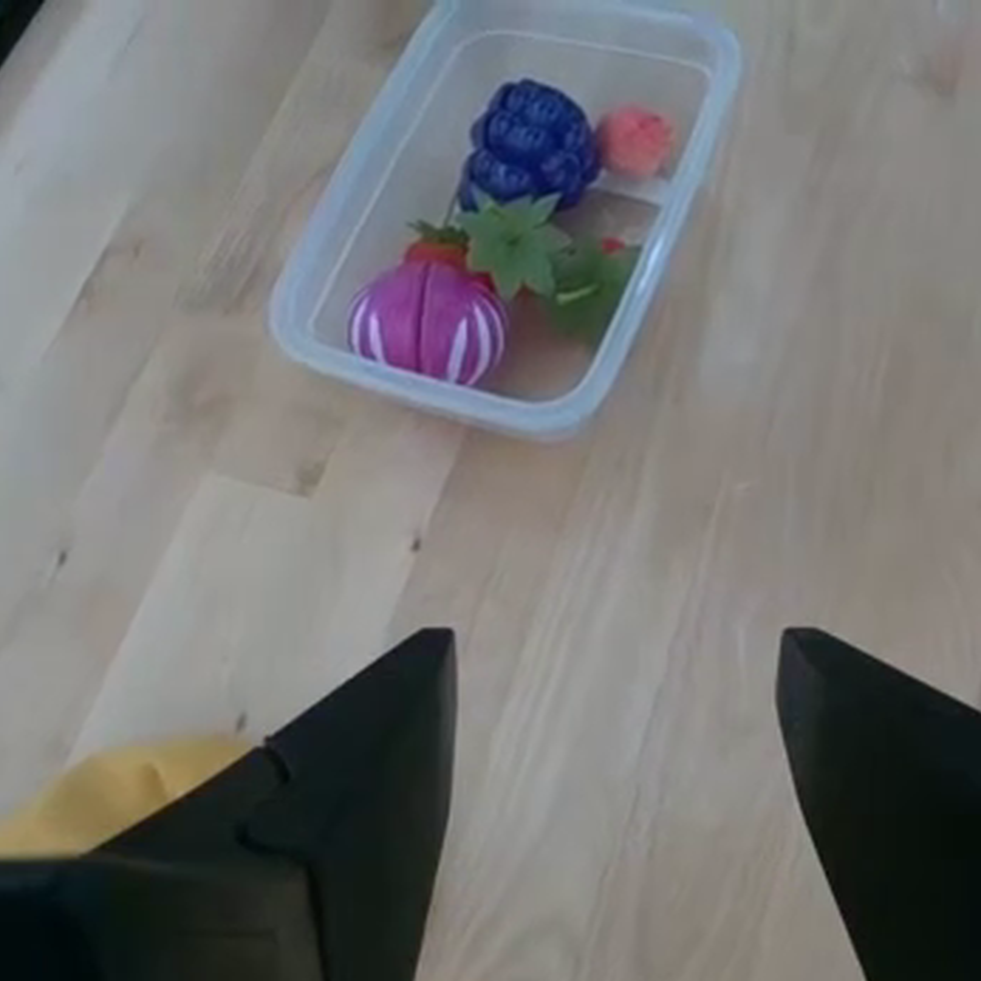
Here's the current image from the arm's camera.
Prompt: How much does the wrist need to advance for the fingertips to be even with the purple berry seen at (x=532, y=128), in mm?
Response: 254 mm

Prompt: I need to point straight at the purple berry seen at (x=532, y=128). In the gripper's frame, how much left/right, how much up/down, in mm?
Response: 14 mm left, 74 mm up

